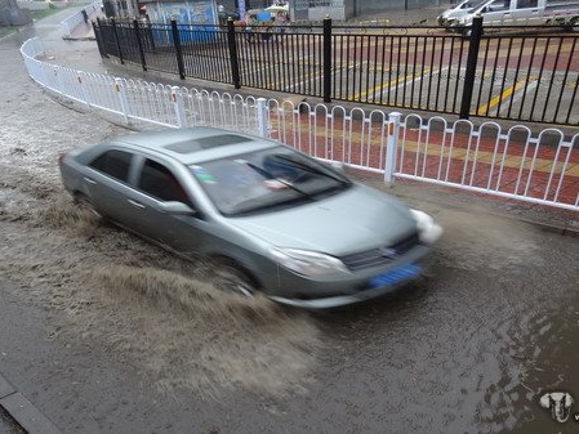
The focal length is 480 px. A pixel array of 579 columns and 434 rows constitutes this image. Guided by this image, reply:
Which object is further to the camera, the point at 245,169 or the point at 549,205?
the point at 549,205

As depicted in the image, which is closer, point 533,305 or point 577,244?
point 533,305

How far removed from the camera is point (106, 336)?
4.15 meters

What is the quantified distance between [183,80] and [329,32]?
6.09m

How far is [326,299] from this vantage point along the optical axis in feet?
13.2

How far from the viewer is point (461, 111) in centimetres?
868

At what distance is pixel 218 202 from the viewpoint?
4.43m

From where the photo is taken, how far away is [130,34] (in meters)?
16.2

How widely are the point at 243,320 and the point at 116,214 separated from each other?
231 cm

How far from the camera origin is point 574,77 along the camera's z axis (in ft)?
37.4

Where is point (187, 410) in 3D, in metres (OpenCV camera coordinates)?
(-0.75, 1.42, 3.43)

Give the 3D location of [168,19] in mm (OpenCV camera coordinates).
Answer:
(-4652, -7557, 17832)

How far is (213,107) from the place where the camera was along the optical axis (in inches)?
408

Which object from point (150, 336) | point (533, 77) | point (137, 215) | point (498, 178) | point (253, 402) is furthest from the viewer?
point (533, 77)

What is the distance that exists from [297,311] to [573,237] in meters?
3.38

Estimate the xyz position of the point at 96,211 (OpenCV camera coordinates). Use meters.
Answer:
(-2.54, -0.07, 6.03)

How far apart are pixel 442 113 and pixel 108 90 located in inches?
306

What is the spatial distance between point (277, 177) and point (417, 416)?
247 cm

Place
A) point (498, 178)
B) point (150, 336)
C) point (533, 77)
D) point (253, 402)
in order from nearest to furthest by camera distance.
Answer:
point (253, 402), point (150, 336), point (498, 178), point (533, 77)

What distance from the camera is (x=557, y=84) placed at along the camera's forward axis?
11.1m

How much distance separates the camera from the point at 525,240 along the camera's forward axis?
18.5ft

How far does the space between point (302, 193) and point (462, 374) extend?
2.06 m

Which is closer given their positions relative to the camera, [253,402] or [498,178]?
[253,402]
